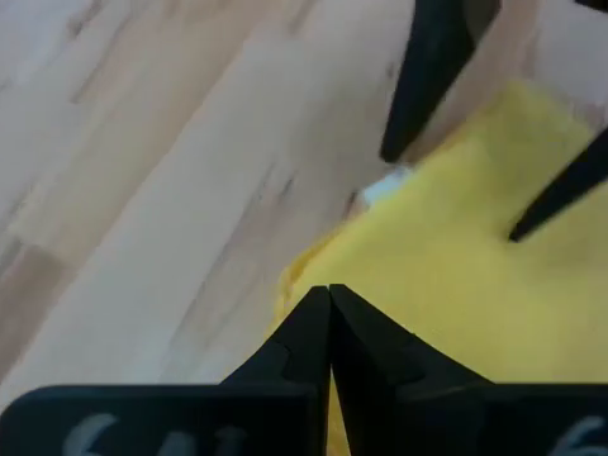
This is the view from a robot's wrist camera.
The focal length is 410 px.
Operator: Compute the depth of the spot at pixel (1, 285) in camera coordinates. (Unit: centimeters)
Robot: 14.7
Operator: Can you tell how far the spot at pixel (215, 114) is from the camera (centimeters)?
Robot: 18.8
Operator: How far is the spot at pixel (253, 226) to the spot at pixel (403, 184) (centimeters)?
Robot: 6.4
